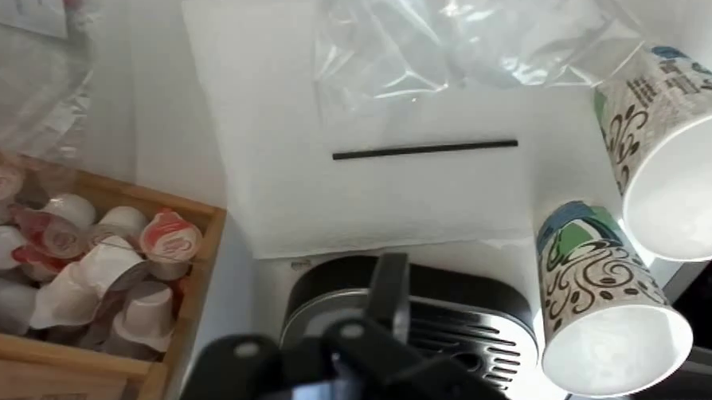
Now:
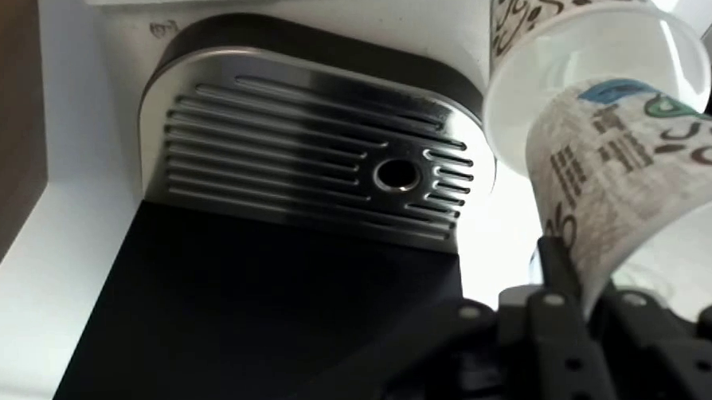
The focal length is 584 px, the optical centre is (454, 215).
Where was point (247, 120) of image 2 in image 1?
hidden
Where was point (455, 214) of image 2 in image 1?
[504, 388]
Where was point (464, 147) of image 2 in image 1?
[514, 344]
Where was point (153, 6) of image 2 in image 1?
[298, 257]
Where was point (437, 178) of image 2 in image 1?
[493, 364]
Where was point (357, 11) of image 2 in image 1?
[439, 252]
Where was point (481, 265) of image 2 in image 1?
out of view
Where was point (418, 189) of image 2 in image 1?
[478, 371]
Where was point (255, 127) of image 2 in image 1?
hidden
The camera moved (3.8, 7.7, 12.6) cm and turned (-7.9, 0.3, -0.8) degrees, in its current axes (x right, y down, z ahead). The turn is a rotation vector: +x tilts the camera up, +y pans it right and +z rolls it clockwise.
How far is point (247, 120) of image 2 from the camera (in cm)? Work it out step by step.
In image 1: hidden, so can't triangulate
Estimated depth ≈ 31.1 cm
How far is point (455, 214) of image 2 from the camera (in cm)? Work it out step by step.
In image 1: (504, 388)
Lens distortion: small
Without the rotation = (504, 388) rotated by (7.9, -0.3, 0.8) degrees = (498, 304)
Parallax in y = 304 - 214 = 90 px
Pixels from centre = 304 - 215 = 89 px
Depth = (focal length * move down - pixels from centre * move ahead) / parallax = (584 * 7.7 - 89 * 12.6) / 90 = (4496.8 - 1121.4) / 90 = 3375.4 / 90 = 37.5 cm
